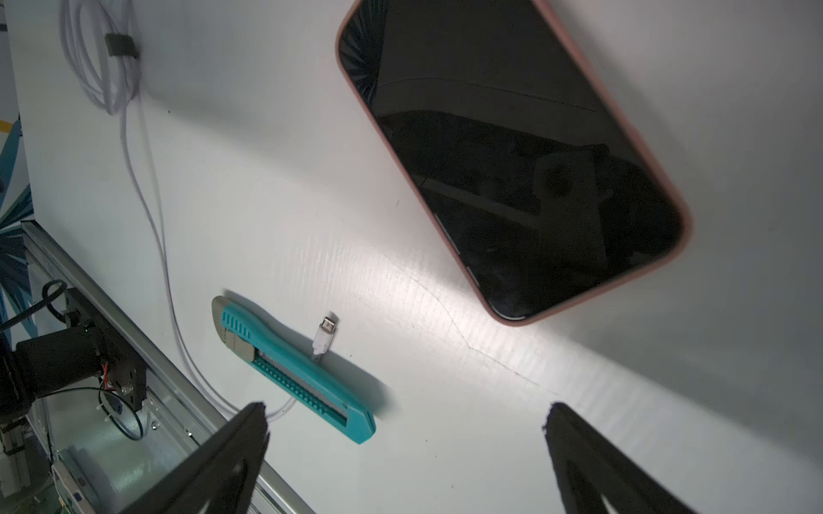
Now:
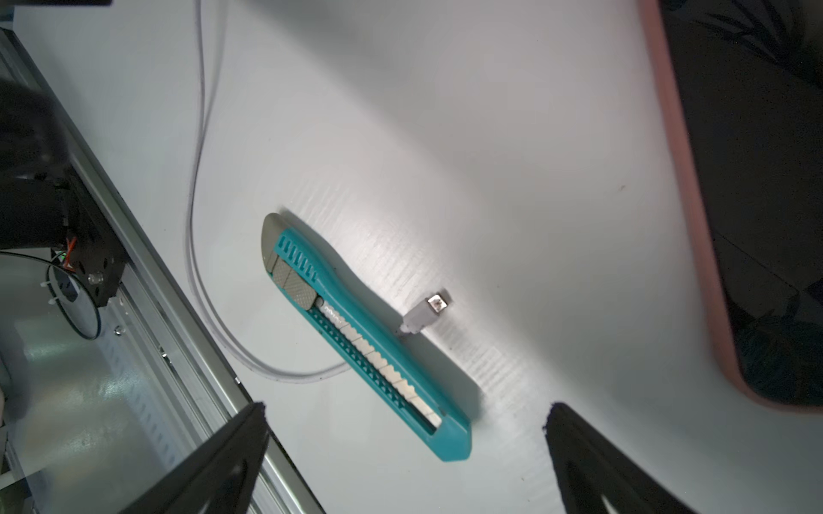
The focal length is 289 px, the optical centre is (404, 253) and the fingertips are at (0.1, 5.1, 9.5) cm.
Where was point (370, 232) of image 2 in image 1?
[274, 285]
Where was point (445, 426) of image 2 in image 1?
[351, 416]
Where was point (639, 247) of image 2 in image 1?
[419, 239]
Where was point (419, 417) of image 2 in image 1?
[336, 416]
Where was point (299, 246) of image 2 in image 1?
[236, 315]
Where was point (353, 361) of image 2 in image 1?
[288, 389]
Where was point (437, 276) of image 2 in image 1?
[322, 303]
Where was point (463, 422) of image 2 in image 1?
[359, 407]
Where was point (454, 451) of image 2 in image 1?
[362, 433]
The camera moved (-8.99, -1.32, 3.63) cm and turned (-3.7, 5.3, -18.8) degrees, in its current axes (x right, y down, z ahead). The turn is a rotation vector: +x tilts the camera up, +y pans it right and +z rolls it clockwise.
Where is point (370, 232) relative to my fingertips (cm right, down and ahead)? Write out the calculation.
In image 1: (274, 285)
Lens distortion: small
Without the rotation = (274, 285) rotated by (3.7, -5.3, 18.8) degrees = (240, 218)
Shift in x = 240 − 370 = -130 px
Pixels from centre = 240 − 404 = -164 px
Depth = (focal length × move right − pixels from centre × move ahead) / shift = (289 × (-8.99) − (-164) × 3.63) / (-130) = (-2598.11 − (-595.32)) / (-130) = -2002.79 / (-130) = 15.4 cm
Right of the camera = (x − centre x) × depth / focal length = (370 − 404) × 15.4 / 289 = -1.8 cm
Down from the camera = (y − centre y) × depth / focal length = (232 − 253) × 15.4 / 289 = -1.1 cm
Offset = (right, down, depth) − fingertips = (-1.8, -1.1, 15.4) − (0.1, 5.1, 9.5) = (-1.9, -6.2, 5.9) cm
Would the fingertips close on that exact spot? no
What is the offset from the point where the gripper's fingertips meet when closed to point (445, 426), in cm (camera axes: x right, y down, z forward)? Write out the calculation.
In image 1: (351, 416)
Lens distortion: small
Without the rotation = (351, 416) rotated by (3.7, -5.3, 18.8) degrees = (278, 367)
Shift in x = 278 − 445 = -167 px
Pixels from centre = 278 − 404 = -126 px
Depth = (focal length × move right − pixels from centre × move ahead) / shift = (289 × (-8.99) − (-126) × 3.63) / (-167) = (-2598.11 − (-457.38)) / (-167) = -2140.73 / (-167) = 12.8 cm
Right of the camera ≈ 1.8 cm
Down from the camera ≈ 7.2 cm
Offset = (right, down, depth) − fingertips = (1.8, 7.2, 12.8) − (0.1, 5.1, 9.5) = (1.7, 2.1, 3.3) cm
Would the fingertips close on that exact spot? no
